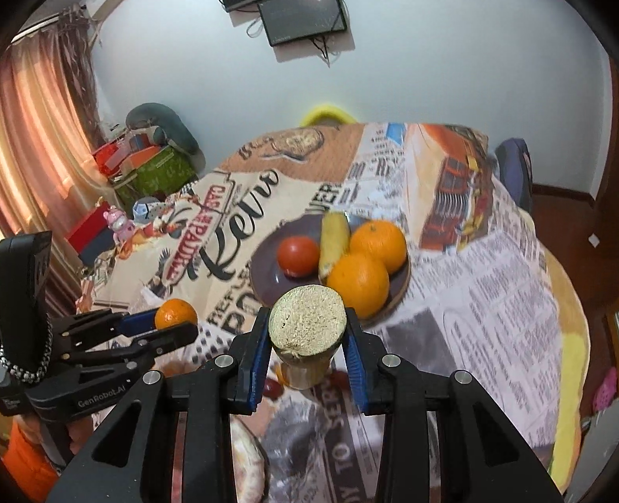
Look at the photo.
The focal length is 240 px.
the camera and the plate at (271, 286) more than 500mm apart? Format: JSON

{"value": false}

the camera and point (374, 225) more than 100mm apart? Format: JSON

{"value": true}

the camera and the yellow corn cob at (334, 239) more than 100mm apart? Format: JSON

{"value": true}

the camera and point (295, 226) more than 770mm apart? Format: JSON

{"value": false}

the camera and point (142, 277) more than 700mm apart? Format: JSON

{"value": false}

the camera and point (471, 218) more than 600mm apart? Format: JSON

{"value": false}

